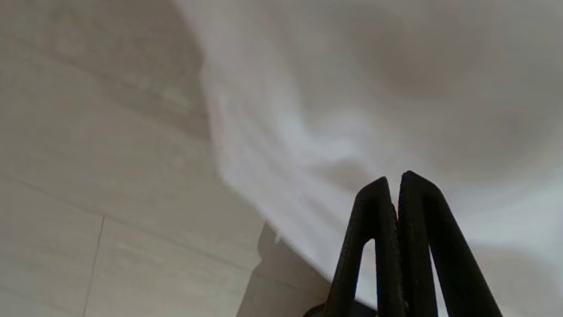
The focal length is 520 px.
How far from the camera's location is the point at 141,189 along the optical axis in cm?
76.2

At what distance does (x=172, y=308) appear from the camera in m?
0.823

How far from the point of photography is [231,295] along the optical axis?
0.795m

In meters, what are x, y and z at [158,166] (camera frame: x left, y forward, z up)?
(0.166, 0.745, -0.014)

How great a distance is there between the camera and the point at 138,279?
0.816 meters

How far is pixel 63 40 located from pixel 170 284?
369 mm

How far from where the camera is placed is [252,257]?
0.767 metres

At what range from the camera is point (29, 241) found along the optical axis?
0.825 m

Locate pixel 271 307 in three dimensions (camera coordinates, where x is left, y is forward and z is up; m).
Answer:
(0.016, 0.791, -0.230)

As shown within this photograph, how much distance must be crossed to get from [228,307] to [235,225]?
0.145 m

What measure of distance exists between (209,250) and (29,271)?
0.971 feet

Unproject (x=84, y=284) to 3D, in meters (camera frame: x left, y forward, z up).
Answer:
(0.305, 0.836, -0.199)

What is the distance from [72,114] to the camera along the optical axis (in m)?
0.742

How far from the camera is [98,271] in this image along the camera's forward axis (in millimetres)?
822

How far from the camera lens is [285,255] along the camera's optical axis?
29.74 inches
